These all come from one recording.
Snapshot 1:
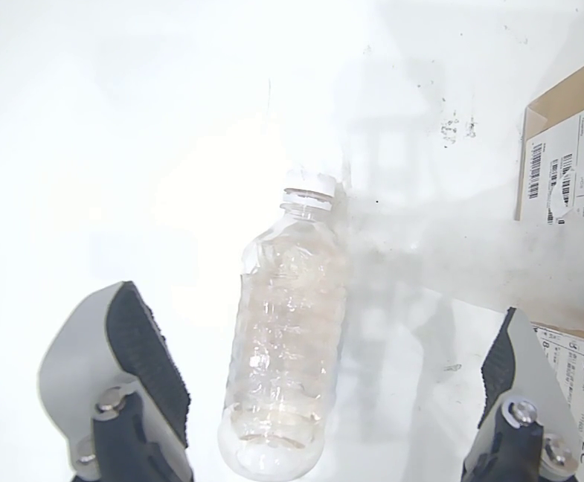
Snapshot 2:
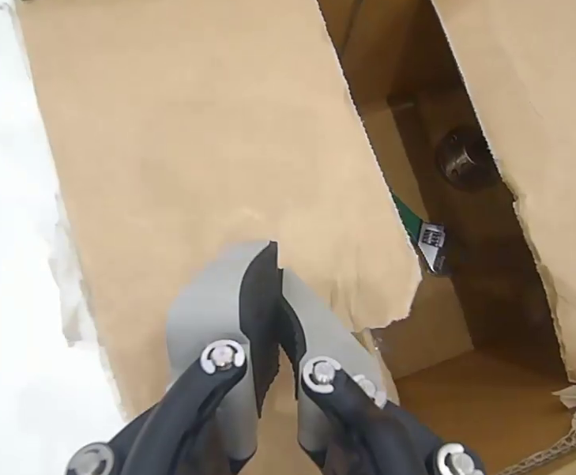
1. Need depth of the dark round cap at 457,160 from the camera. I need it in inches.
12.6 inches
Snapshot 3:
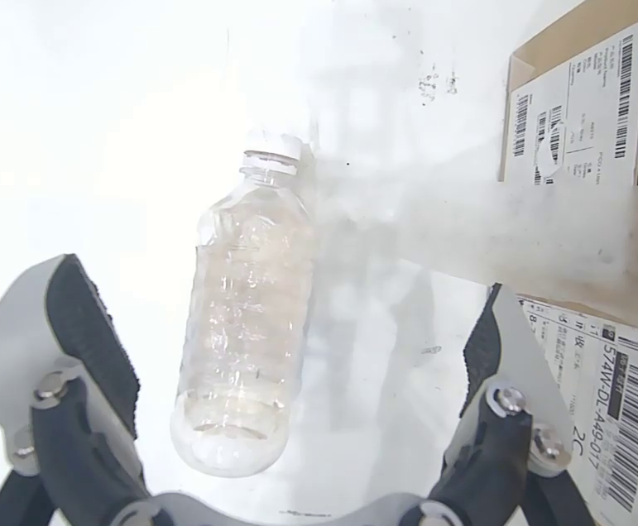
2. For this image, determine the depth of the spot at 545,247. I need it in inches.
8.0 inches
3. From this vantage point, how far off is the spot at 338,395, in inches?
10.3 inches
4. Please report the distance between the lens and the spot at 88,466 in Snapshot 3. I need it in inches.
2.5 inches
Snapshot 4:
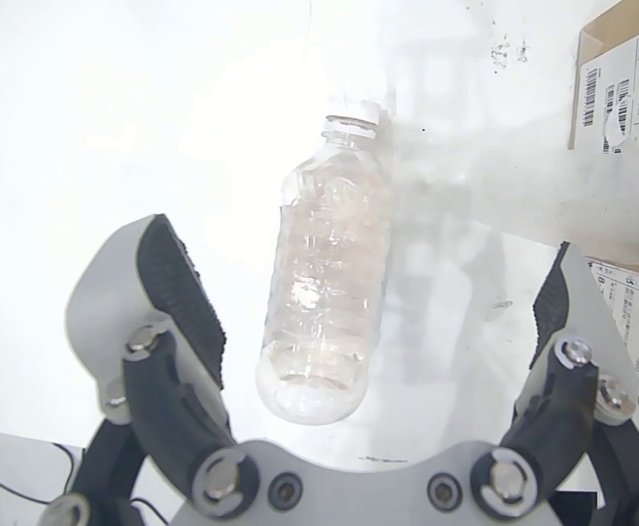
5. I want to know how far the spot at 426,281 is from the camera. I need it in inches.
9.8 inches
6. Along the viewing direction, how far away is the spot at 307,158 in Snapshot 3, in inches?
9.4 inches
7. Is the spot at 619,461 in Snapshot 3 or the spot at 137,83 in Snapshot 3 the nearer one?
The spot at 619,461 in Snapshot 3
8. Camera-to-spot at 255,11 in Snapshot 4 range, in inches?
8.7 inches
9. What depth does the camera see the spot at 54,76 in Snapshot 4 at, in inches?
9.7 inches
